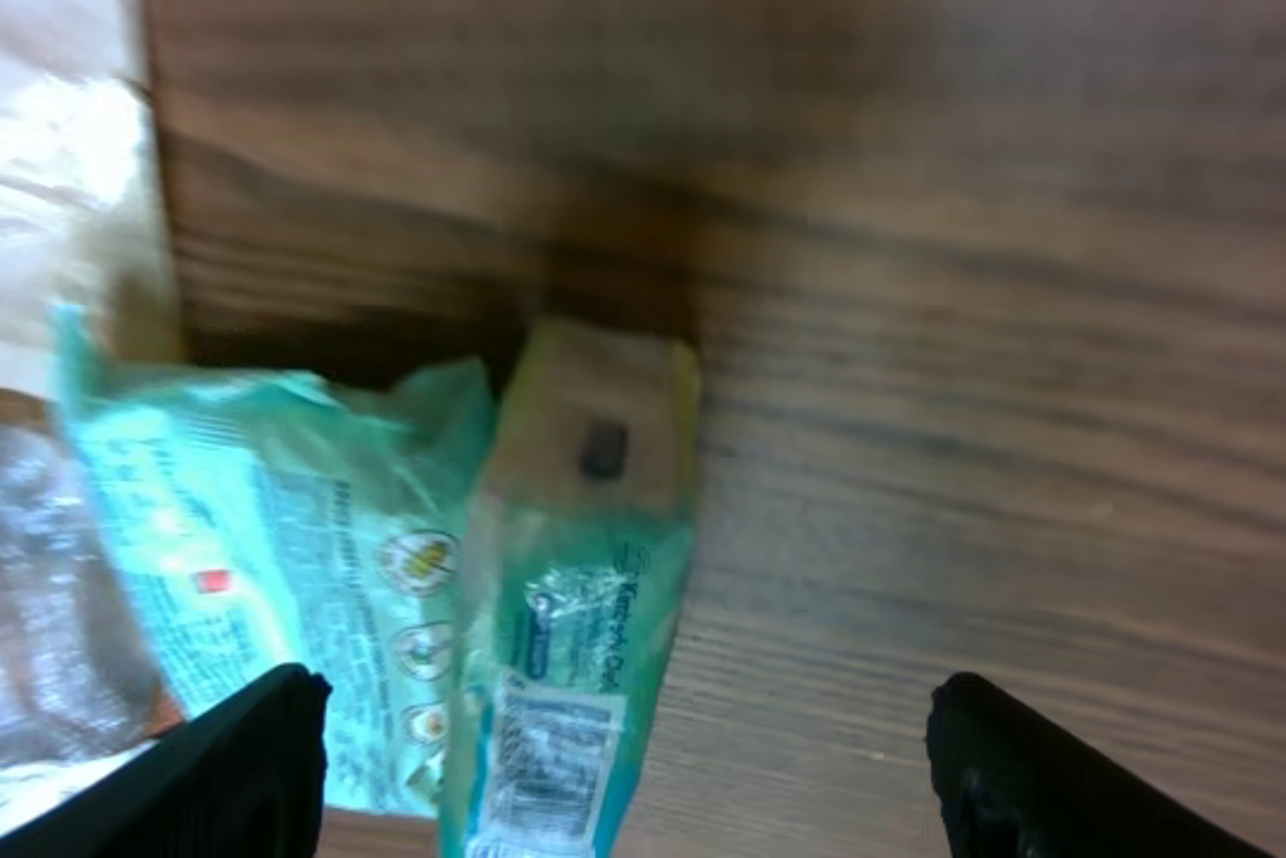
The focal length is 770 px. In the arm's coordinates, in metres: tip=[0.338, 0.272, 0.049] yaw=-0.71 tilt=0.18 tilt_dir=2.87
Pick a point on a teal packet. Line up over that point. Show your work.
Teal packet: pixel (282, 480)
Going straight down, the gripper lands at: (646, 703)
Offset right in the picture ≈ -0.059 m
Offset up in the picture ≈ 0.013 m
Picture right, in the arm's axes = (cos(yaw), sin(yaw)) = (cos(-0.71), sin(-0.71)) = (0.758, -0.652)
Picture up, in the arm's axes = (-sin(yaw), cos(yaw)) = (0.652, 0.758)
Move = offset right · picture right + offset up · picture up = -0.059 · (0.758, -0.652) + 0.013 · (0.652, 0.758) = (-0.036, 0.048) m
Goal = tip + move = (0.338, 0.272) + (-0.036, 0.048) = (0.302, 0.320) m
Length of the move = √((-0.036)² + 0.048²) = 0.060 m
Lined up before moving (within 0.02 m)? 0.060 ≥ 0.02, so no
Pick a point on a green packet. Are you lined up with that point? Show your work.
Green packet: pixel (584, 513)
Going straight down, the gripper lands at: (646, 703)
Offset right in the picture ≈ -0.006 m
Offset up in the picture ≈ 0.027 m
Picture right, in the arm's axes = (cos(yaw), sin(yaw)) = (cos(-0.71), sin(-0.71)) = (0.758, -0.652)
Picture up, in the arm's axes = (-sin(yaw), cos(yaw)) = (0.652, 0.758)
Move = offset right · picture right + offset up · picture up = -0.006 · (0.758, -0.652) + 0.027 · (0.652, 0.758) = (0.013, 0.024) m
Goal = tip + move = (0.338, 0.272) + (0.013, 0.024) = (0.351, 0.296) m
Length of the move = √(0.013² + 0.024²) = 0.027 m
Lined up (within 0.02 m)? 0.027 ≥ 0.02, so no
